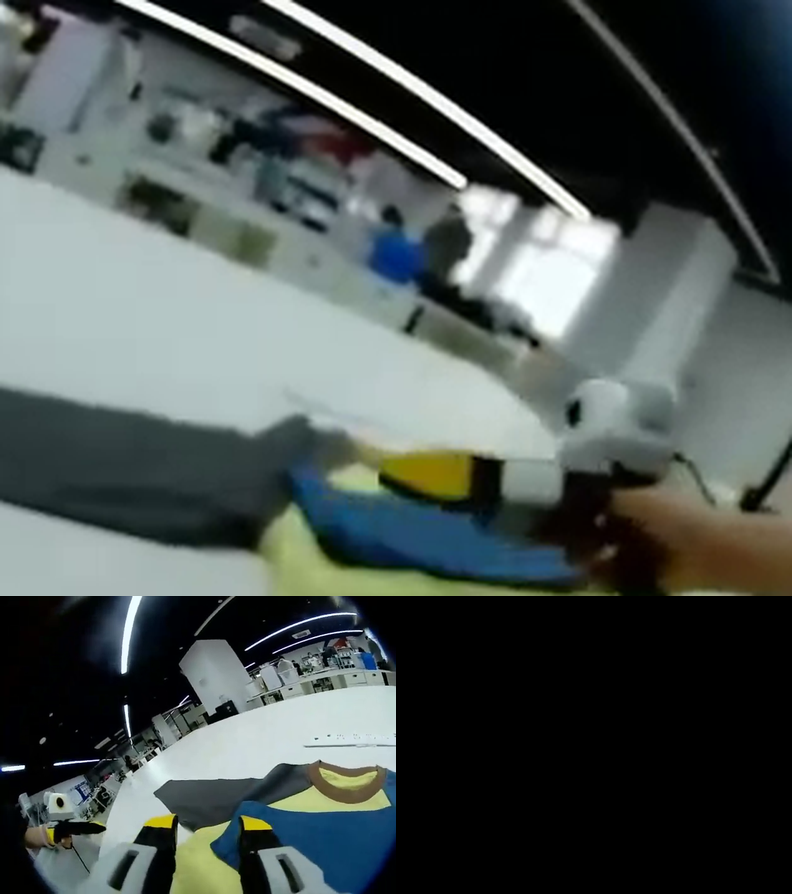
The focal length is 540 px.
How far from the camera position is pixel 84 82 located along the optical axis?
1863 mm

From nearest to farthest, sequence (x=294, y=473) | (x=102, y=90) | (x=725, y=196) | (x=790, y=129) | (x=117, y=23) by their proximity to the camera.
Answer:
(x=294, y=473) → (x=102, y=90) → (x=790, y=129) → (x=725, y=196) → (x=117, y=23)

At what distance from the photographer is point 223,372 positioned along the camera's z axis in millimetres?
503

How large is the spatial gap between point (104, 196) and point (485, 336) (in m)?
2.075

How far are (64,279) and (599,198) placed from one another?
18.075 feet

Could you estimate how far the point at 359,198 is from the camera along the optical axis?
6.158 m

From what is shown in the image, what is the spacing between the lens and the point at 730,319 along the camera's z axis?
4427 millimetres

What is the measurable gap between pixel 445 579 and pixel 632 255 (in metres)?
4.744

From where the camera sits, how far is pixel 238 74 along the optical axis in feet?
18.345

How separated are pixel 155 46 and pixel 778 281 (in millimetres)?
6883

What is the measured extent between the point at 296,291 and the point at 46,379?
2.683 ft

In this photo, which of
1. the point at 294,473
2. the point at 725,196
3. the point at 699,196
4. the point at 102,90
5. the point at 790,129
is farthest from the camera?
the point at 699,196

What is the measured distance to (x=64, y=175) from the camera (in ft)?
6.182

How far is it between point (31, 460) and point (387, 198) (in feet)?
20.065

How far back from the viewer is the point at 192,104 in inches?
216.85

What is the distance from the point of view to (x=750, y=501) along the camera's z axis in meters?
0.882

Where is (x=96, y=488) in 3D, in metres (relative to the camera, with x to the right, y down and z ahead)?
(-0.166, 0.094, 0.246)

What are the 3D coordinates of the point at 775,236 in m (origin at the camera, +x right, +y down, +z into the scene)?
(3.159, -0.690, 3.714)

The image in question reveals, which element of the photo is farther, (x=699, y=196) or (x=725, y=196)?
(x=699, y=196)

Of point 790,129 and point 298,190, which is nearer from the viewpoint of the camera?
point 790,129

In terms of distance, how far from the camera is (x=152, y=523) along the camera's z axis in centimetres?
24.4

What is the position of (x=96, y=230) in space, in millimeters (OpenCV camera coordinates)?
(-476, -127, 763)

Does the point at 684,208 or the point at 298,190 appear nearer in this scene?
the point at 684,208
